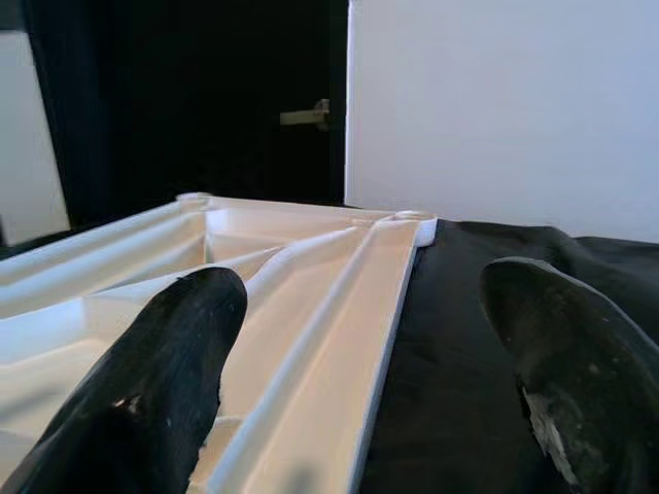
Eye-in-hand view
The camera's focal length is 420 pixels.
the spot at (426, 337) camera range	0.288 m.
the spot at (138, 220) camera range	0.455 m.
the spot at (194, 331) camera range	0.073 m.
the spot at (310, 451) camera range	0.173 m.
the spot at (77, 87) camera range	0.889 m.
